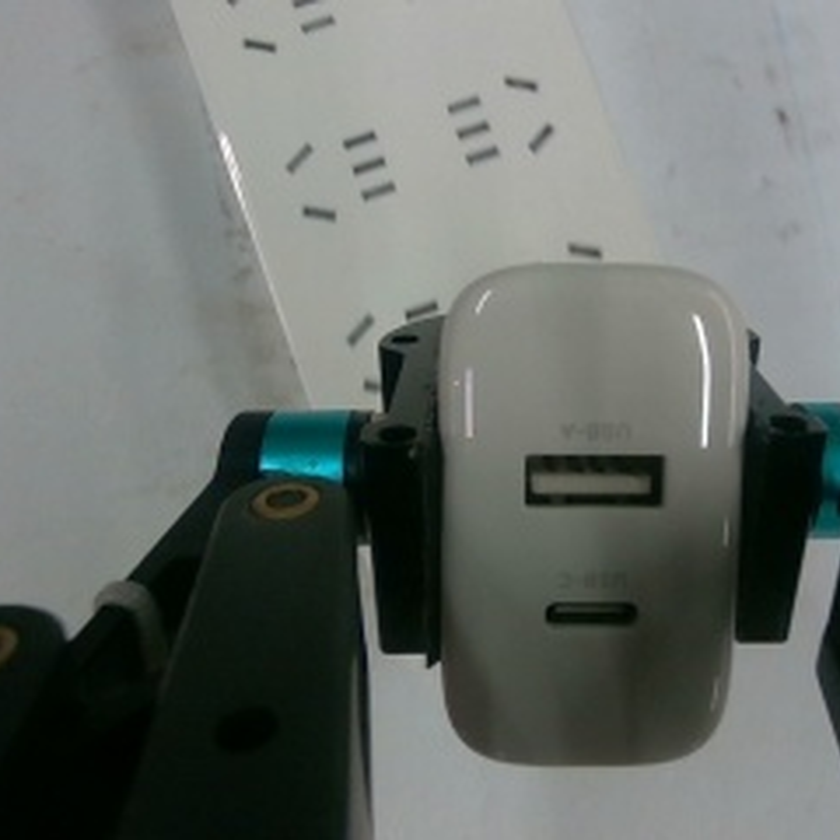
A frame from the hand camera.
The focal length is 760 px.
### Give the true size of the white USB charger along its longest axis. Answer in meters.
0.06

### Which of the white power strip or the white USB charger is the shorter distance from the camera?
white USB charger

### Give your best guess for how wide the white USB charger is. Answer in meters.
0.04

